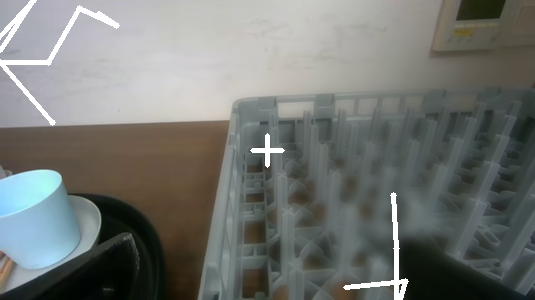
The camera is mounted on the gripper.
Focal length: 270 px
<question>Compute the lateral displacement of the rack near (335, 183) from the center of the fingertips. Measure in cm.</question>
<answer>6.9 right</answer>
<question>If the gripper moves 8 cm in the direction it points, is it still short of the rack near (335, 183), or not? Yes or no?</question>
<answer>yes</answer>
